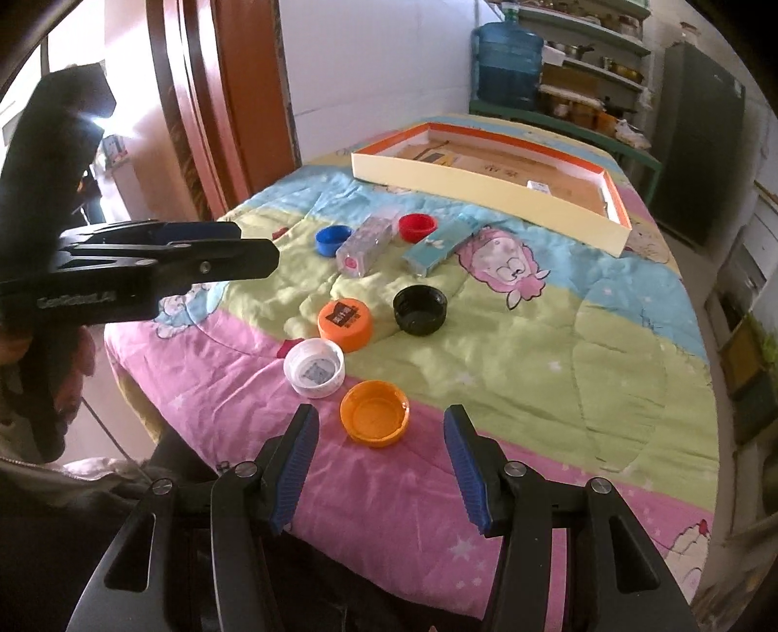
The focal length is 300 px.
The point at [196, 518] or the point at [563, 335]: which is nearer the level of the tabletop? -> The point at [563, 335]
